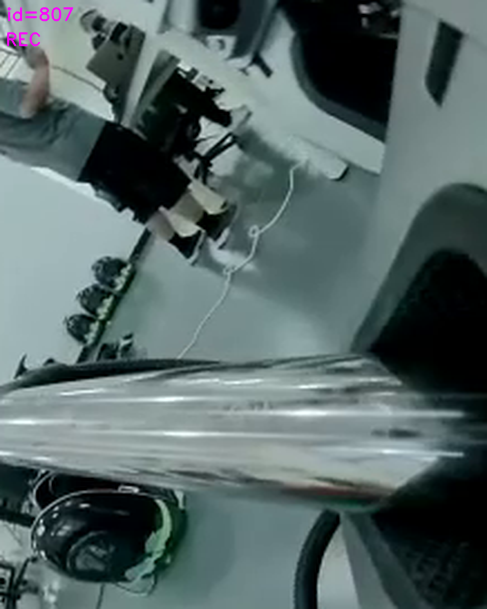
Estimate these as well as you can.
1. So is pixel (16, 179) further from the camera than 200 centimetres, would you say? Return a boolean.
True
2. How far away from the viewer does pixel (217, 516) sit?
75.0 centimetres
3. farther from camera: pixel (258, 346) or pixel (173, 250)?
Pixel (173, 250)
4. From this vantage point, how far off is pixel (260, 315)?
116.0 centimetres
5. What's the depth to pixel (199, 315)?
157.6 centimetres
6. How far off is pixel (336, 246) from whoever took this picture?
104.3 centimetres
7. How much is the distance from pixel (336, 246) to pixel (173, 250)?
181.6 centimetres
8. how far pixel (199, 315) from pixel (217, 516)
97.2 centimetres
